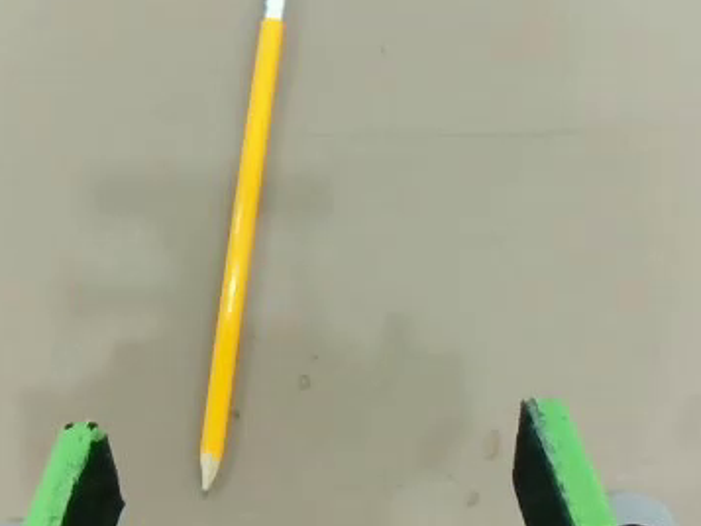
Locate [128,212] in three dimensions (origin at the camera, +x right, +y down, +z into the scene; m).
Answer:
(-0.074, -0.017, 0.230)

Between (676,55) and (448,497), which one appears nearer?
(448,497)

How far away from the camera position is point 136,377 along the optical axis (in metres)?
0.232

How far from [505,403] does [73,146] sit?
18.3 centimetres

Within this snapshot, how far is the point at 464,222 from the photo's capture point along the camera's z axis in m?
0.259

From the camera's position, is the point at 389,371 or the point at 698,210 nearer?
the point at 389,371

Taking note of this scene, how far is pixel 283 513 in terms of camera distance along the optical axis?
0.806ft

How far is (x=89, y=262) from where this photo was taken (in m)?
0.227

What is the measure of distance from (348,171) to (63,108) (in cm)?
10.1

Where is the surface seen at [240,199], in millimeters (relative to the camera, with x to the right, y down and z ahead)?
(-37, -21, 235)

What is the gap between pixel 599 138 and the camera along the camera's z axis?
0.274 meters

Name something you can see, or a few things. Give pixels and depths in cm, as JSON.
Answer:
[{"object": "orange pencil", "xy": [242, 218], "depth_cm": 23.5}]

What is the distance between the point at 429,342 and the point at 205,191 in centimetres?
9.6

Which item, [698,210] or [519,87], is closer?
[519,87]

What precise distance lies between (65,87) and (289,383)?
12.9 centimetres

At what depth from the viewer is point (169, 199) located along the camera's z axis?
23.3cm

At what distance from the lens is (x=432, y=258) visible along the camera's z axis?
0.843 feet

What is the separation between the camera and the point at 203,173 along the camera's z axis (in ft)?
0.774
